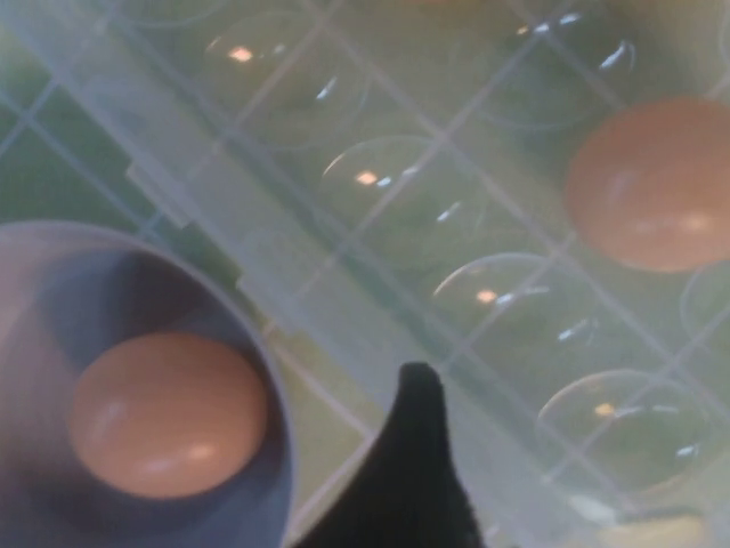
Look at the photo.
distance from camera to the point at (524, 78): 7.8 inches
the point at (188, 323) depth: 8.2 inches
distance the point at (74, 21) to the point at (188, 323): 3.8 inches
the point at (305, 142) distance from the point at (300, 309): 2.0 inches
